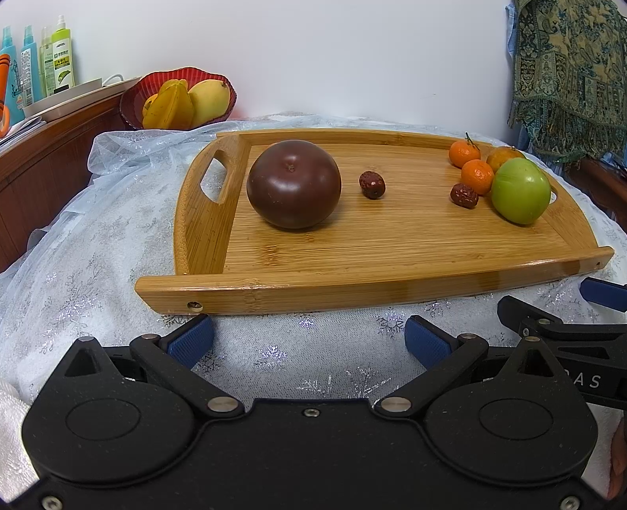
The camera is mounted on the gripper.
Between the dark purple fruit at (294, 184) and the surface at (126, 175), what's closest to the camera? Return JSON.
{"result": "dark purple fruit at (294, 184)"}

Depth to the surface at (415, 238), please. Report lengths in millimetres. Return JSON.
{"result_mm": 202}

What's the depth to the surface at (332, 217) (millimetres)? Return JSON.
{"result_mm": 219}

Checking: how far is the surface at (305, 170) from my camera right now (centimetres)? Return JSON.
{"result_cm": 18.1}

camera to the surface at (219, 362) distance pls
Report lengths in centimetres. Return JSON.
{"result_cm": 13.7}

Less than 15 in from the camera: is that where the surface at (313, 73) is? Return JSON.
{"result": false}

